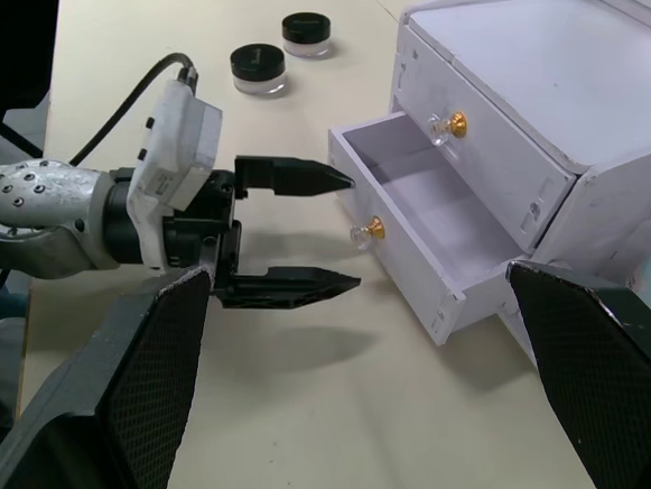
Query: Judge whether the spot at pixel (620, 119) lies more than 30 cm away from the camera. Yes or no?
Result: No
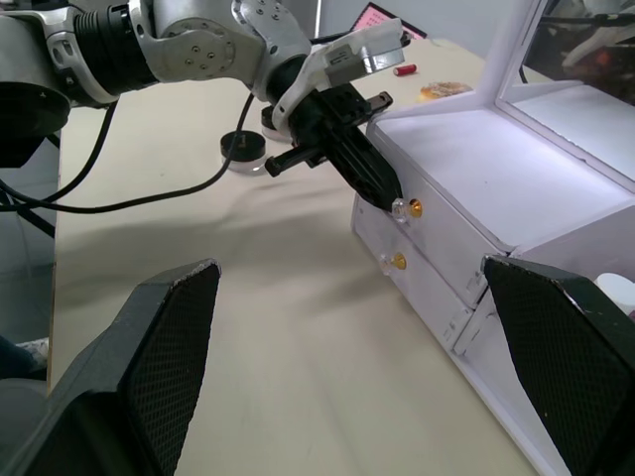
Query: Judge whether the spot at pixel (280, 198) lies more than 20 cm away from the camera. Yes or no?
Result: Yes
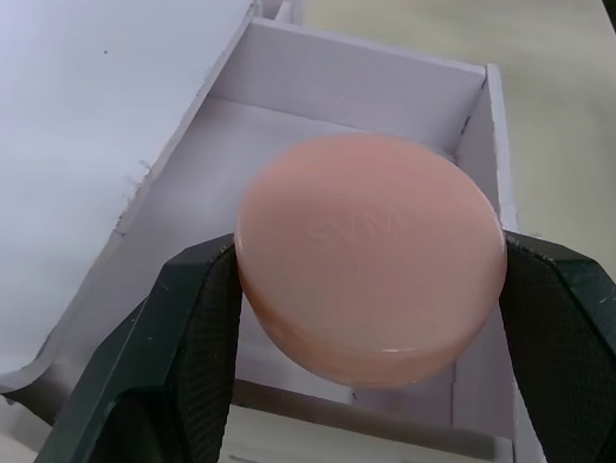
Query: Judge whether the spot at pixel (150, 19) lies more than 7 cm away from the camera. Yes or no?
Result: Yes
